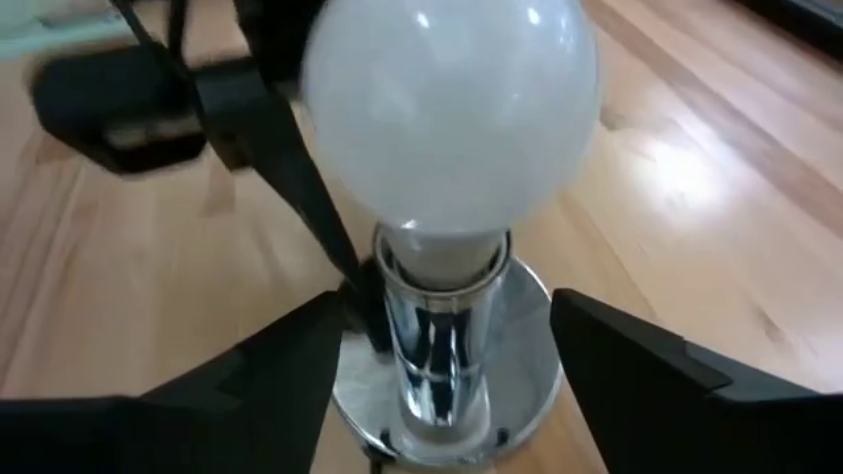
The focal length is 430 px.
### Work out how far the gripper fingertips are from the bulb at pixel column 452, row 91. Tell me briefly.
Right now, the bulb at pixel column 452, row 91 is 0.056 metres from the gripper tips.

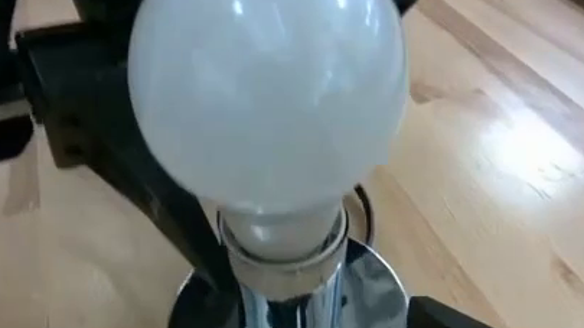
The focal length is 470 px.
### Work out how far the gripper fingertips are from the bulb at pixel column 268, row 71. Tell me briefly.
Right now, the bulb at pixel column 268, row 71 is 0.058 metres from the gripper tips.

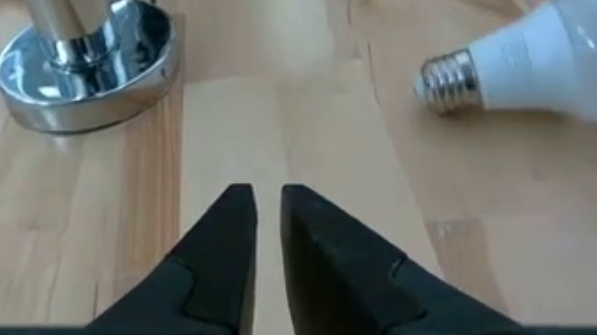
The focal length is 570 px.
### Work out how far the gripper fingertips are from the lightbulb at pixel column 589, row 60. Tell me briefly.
Right now, the lightbulb at pixel column 589, row 60 is 0.164 metres from the gripper tips.

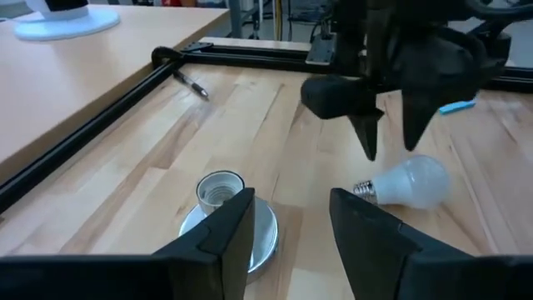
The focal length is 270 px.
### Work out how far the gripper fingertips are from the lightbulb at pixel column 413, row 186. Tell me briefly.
Right now, the lightbulb at pixel column 413, row 186 is 0.207 metres from the gripper tips.

